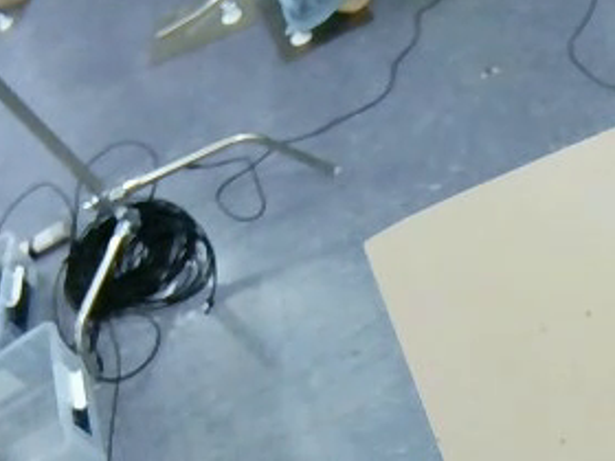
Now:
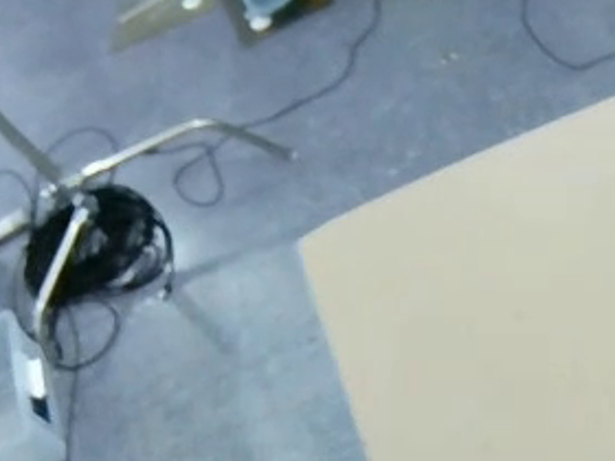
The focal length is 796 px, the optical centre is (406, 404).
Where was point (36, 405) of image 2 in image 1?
[77, 416]
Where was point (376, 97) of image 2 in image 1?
[418, 113]
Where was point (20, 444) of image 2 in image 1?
[60, 456]
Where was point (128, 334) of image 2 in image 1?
[170, 347]
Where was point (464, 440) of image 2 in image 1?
[537, 440]
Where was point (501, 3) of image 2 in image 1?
[542, 19]
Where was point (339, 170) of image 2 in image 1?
[382, 184]
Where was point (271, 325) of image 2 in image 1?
[314, 339]
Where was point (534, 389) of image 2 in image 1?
[606, 390]
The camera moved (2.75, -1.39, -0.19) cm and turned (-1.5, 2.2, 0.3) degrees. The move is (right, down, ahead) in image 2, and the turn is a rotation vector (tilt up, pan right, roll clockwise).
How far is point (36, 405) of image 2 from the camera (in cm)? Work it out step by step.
In image 1: (77, 416)
Lens distortion: too large to triangulate
Depth by eye ≈ 170.4 cm
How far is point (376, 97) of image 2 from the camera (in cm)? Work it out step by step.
In image 1: (418, 113)
Lens distortion: too large to triangulate
Depth by eye ≈ 184.2 cm
